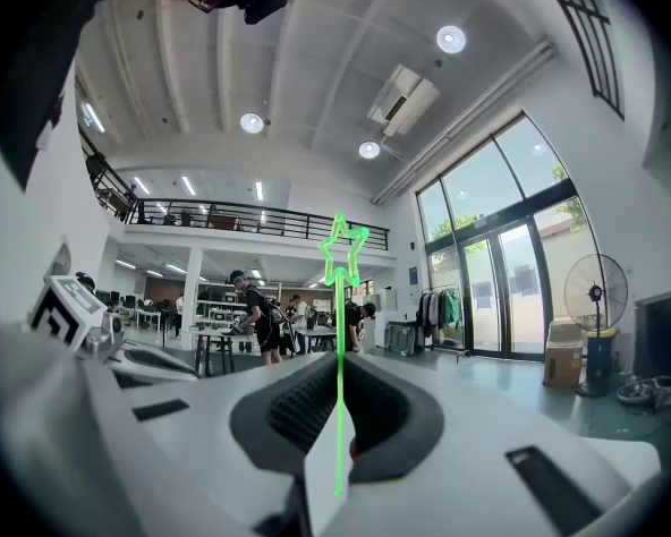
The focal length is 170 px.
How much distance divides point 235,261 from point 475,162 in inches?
293.25

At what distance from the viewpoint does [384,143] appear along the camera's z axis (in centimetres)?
454.3

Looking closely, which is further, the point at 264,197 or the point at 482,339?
the point at 264,197

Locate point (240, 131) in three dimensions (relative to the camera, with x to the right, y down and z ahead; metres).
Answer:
(-3.180, -4.546, 4.403)

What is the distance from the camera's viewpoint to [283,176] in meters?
5.18

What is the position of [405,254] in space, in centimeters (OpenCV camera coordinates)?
(210.4, -42.9, 493.1)

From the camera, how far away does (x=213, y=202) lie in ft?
13.68

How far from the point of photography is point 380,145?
421.5 centimetres

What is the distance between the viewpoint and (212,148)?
435.7cm

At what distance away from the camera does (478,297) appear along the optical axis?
2970mm

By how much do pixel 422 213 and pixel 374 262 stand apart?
6.955ft

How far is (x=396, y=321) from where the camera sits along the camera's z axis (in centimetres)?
493.1

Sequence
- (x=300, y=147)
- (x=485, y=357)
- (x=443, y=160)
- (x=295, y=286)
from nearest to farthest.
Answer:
(x=485, y=357) → (x=443, y=160) → (x=300, y=147) → (x=295, y=286)

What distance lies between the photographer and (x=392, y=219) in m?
5.67

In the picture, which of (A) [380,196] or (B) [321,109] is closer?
(B) [321,109]

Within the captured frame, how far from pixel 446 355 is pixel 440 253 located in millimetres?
2541

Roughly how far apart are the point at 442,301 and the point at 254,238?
4579 mm
